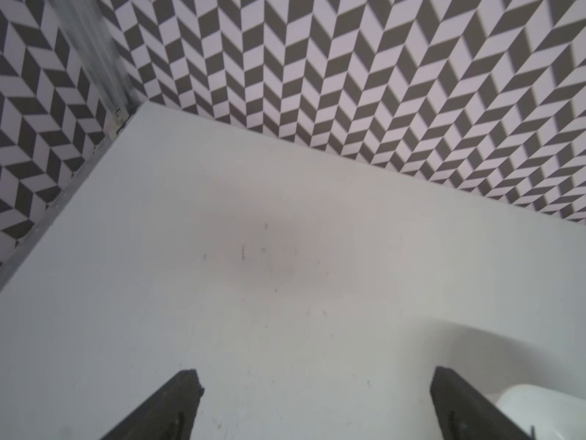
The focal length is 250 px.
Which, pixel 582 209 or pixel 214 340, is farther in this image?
pixel 582 209

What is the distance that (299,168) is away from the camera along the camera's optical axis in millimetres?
383

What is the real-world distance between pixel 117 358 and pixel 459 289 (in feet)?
1.316

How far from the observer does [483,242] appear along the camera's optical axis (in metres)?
0.379

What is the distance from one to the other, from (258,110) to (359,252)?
0.255 meters

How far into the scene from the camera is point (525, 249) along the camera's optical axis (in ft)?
1.269

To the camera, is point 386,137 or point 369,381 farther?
point 386,137

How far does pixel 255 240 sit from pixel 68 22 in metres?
0.329

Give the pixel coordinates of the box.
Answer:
[546, 404]

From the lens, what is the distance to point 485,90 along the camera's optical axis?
31.3cm

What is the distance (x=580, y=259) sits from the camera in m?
0.400

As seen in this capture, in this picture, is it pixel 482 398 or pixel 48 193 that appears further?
pixel 48 193

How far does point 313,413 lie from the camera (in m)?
0.232

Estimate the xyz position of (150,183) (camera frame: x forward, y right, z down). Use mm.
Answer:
(326, -188, -45)

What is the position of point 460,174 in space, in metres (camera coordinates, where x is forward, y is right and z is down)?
(0.421, 0.286, -0.072)

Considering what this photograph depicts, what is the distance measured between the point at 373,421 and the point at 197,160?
0.361 metres

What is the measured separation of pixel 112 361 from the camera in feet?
0.744

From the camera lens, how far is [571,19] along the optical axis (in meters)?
0.248
